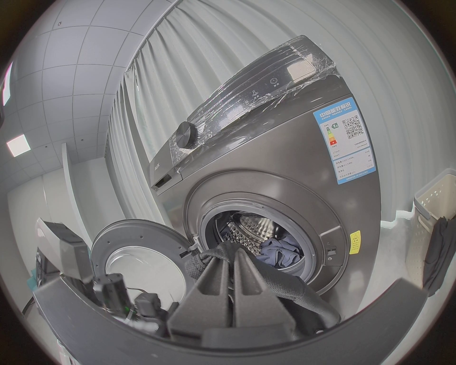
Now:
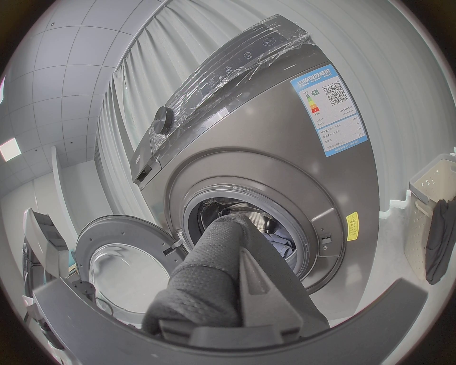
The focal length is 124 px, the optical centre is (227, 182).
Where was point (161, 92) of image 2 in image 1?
[175, 95]
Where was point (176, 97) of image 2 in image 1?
[199, 114]
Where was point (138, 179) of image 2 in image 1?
[156, 185]
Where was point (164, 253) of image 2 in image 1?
[181, 256]
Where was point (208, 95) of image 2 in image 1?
[235, 118]
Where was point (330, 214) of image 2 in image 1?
[336, 231]
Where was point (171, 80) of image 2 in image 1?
[184, 83]
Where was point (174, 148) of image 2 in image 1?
[197, 162]
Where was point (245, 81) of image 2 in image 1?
[271, 108]
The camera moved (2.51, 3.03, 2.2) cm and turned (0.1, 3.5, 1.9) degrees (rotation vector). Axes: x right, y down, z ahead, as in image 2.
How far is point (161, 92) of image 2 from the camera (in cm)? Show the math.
In image 1: (175, 95)
Lens distortion: too large to triangulate
Depth by eye ≈ 87.0 cm
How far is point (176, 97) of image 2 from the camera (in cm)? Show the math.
In image 1: (199, 114)
Lens distortion: too large to triangulate
Depth by eye ≈ 20.5 cm
